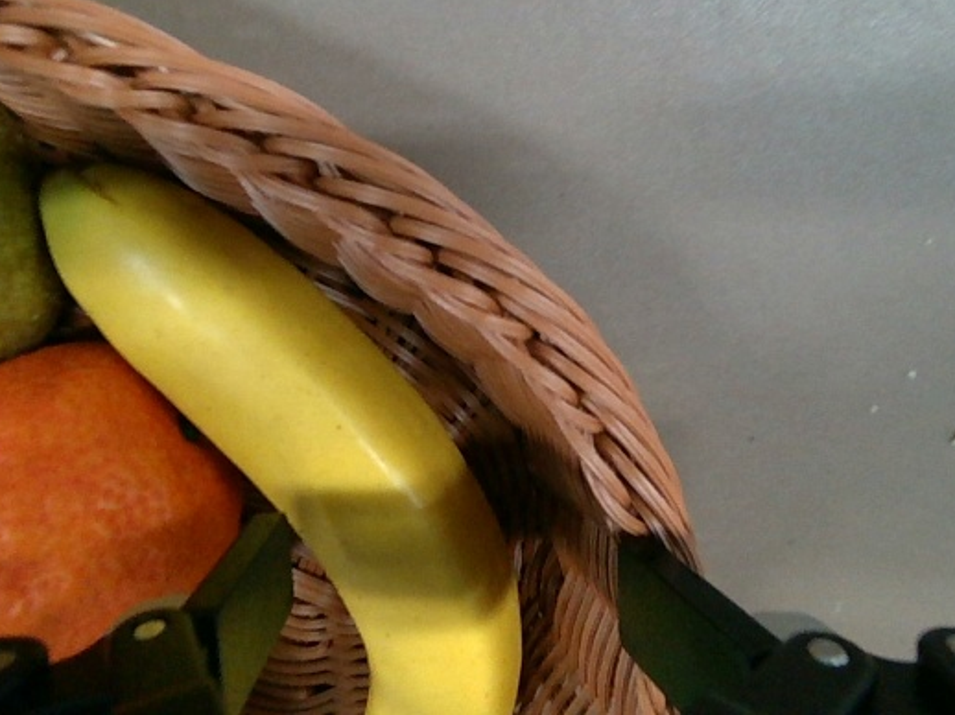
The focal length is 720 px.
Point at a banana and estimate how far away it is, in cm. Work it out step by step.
Location: (235, 336)
Edges: (243, 469), (391, 364)
Span in pixels = √((391 - 243)² + (469 - 364)²) = 181 px
Actual span ≈ 3.8 cm
Depth = focal length · actual span / span in pixels = 720 · 3.8 / 181 = 15.1 cm
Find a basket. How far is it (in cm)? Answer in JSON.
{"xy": [513, 365], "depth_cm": 13.8}
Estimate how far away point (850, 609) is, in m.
0.217
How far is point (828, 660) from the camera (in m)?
0.100
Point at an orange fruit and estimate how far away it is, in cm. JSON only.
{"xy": [70, 511], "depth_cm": 13.6}
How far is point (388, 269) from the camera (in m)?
0.135
